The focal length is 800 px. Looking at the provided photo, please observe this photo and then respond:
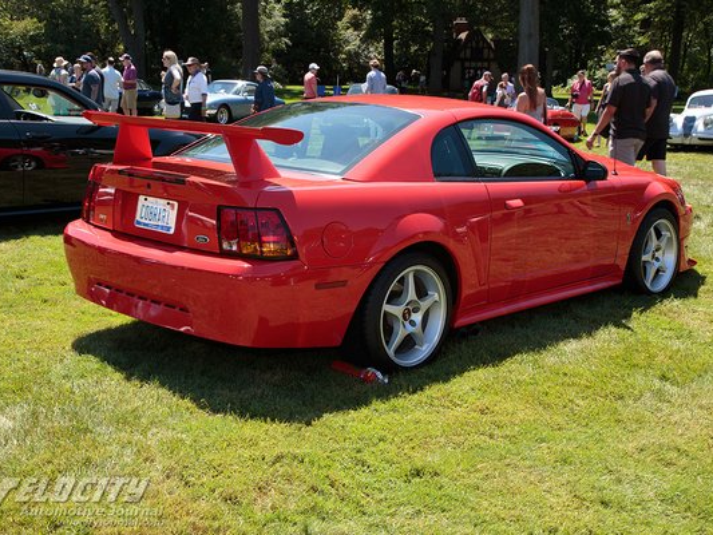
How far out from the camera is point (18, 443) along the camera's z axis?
3.19m

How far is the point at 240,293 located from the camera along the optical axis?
3.59 metres

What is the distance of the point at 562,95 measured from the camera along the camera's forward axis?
5523cm

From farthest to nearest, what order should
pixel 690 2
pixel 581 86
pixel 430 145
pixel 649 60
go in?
pixel 690 2, pixel 581 86, pixel 649 60, pixel 430 145

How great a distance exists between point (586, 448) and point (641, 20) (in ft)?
175

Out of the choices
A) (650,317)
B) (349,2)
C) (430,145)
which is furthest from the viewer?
(349,2)

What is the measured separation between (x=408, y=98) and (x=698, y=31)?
6060cm

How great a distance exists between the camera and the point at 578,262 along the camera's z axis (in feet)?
16.9

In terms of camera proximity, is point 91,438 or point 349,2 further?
point 349,2

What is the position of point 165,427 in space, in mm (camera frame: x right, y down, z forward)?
(-819, 684, 3414)

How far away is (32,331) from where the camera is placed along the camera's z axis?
4655 mm

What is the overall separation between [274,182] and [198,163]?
2.23ft

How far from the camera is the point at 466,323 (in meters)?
4.51

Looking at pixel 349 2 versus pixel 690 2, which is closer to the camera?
pixel 690 2

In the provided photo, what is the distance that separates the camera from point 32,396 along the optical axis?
368 cm

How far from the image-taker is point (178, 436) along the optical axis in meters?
3.33

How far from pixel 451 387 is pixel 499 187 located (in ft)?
4.10

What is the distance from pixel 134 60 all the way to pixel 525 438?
119 ft

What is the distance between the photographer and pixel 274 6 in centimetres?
5080

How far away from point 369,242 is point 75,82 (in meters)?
19.1

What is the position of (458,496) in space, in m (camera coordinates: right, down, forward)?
(0.38, 0.86, 2.99)

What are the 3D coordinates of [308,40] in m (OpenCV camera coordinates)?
(-3.48, -16.39, 57.78)

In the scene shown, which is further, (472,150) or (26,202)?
(26,202)
